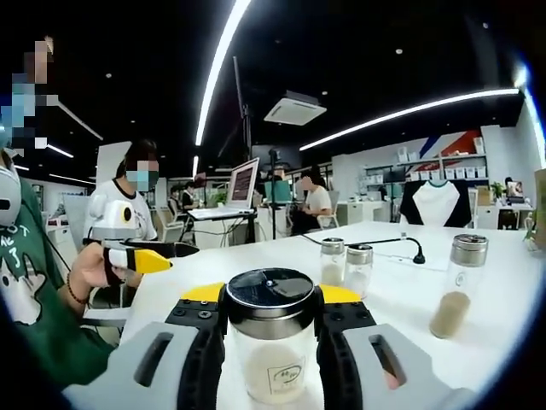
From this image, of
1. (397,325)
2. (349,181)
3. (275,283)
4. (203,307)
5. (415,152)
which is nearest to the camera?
(203,307)

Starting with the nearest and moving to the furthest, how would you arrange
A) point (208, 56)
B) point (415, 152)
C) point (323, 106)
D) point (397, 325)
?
point (397, 325) < point (208, 56) < point (323, 106) < point (415, 152)

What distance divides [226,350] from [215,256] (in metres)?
0.39

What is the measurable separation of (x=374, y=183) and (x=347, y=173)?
0.99 metres

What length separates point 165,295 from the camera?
26.2 cm

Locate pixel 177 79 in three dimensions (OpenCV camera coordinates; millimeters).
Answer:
(-1364, -1822, 1879)

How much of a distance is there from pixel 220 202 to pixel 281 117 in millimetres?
1994

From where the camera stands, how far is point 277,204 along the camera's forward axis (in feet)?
6.89

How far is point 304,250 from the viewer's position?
566 mm

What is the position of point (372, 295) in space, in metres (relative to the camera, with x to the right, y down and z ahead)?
(0.174, 0.157, 0.246)

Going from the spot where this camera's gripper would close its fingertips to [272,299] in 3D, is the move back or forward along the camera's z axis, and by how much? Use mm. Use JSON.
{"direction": "back", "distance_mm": 46}

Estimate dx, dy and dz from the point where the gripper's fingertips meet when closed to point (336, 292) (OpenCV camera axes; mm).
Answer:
(24, -7, -42)

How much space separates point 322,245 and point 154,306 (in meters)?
0.33

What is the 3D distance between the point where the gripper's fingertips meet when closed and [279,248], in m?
0.49

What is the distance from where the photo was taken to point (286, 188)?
2.06 m

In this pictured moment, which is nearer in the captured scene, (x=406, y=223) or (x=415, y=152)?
(x=406, y=223)

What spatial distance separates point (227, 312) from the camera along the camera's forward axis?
3.31 inches

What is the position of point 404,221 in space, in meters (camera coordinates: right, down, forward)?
(0.778, 0.098, 0.839)

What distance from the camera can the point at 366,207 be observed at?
311.3 centimetres

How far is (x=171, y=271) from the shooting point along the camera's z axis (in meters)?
0.39

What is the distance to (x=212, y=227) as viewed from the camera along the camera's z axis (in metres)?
1.95

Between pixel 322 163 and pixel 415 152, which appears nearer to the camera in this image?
pixel 415 152

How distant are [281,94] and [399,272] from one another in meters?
3.04

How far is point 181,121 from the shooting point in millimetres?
3195

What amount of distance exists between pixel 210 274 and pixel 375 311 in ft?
1.15

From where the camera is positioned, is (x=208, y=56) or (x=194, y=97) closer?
(x=208, y=56)

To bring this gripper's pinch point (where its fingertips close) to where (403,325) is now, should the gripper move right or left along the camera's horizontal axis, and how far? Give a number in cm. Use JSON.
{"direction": "right", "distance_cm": 16.3}
